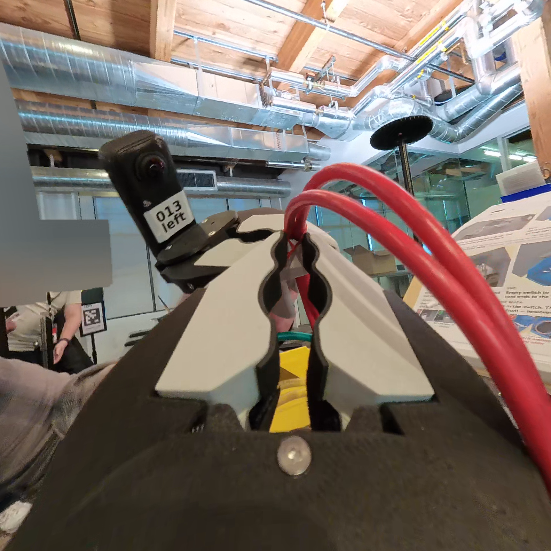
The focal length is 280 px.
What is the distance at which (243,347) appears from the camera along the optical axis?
76mm

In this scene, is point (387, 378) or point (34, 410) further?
point (34, 410)

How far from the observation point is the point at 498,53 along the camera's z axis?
8.297 feet

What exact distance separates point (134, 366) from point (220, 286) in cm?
3.5

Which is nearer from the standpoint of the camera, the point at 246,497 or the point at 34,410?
the point at 246,497

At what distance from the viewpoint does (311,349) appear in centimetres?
8.8

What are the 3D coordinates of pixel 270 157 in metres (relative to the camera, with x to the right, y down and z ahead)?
(-0.050, -1.692, 3.958)

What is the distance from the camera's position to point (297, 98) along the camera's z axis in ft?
10.01

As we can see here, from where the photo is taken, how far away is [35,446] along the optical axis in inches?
13.53

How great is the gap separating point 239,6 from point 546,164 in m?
2.85

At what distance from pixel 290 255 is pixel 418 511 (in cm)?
11.6

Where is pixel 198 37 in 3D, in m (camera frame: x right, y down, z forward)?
(-0.720, -2.265, 2.609)

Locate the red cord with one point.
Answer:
(442, 247)

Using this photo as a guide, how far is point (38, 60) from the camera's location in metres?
2.12

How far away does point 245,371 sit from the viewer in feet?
0.23

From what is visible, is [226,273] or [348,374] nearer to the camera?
[348,374]

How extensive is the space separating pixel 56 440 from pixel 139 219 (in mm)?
315

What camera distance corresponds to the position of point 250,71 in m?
3.17
